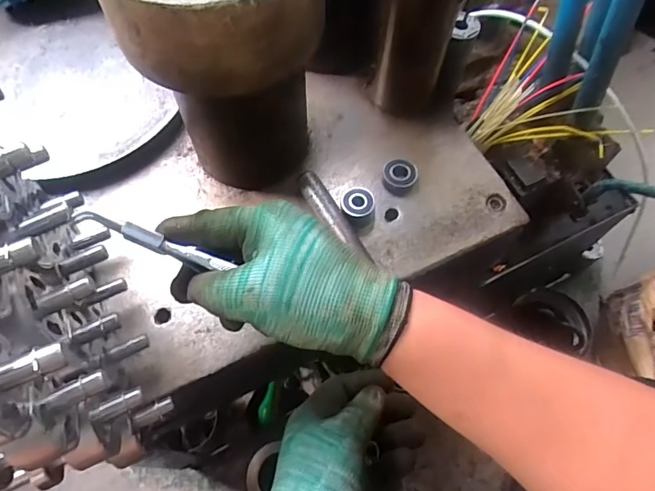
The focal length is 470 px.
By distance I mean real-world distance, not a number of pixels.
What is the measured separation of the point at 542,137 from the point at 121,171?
0.488m

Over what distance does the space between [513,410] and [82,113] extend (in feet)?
1.519

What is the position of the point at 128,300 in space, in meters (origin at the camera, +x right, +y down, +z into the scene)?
(-0.172, 0.047, 0.407)

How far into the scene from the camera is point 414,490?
74.1 centimetres

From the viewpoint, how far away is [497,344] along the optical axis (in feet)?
0.894

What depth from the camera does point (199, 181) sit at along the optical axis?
1.516 ft

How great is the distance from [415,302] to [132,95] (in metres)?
0.378

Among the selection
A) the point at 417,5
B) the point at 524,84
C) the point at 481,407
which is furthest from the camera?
the point at 524,84

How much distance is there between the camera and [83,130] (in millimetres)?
461

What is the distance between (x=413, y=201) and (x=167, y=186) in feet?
0.789

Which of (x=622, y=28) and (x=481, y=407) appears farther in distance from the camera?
(x=622, y=28)

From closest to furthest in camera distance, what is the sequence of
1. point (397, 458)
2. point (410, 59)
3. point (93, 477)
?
point (397, 458)
point (410, 59)
point (93, 477)

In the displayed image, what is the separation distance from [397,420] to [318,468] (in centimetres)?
9.1

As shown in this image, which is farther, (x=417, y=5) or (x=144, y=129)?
(x=144, y=129)

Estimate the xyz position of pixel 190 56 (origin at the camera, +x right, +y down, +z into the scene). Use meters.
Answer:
(-0.082, -0.113, 0.282)

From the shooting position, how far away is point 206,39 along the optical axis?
272 millimetres

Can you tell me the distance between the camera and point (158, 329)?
1.302 feet

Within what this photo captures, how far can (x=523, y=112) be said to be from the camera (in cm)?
58.2

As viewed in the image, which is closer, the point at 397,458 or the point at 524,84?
the point at 397,458

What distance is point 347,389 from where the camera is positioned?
38.7 centimetres

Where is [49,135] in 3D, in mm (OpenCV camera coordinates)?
(-267, -106, 453)

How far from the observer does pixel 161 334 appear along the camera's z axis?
395 mm

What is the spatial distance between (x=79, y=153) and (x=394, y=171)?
0.990ft
